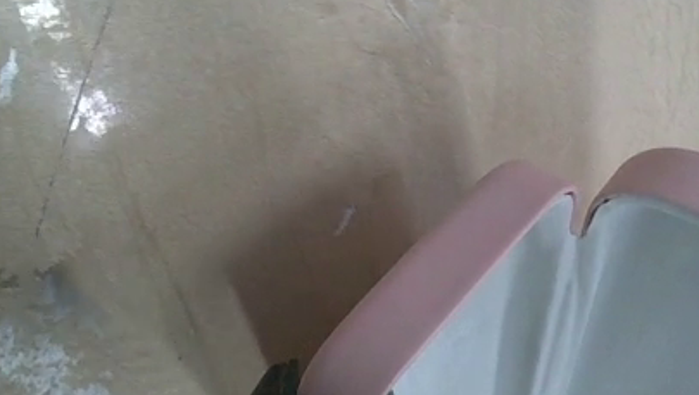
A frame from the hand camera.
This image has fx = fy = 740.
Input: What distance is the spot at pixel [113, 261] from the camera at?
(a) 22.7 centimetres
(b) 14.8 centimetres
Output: (b)
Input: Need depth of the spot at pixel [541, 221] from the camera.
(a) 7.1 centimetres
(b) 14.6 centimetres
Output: (b)
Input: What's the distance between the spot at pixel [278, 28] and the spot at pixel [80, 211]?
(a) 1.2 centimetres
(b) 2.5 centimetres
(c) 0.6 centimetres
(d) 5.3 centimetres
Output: (d)
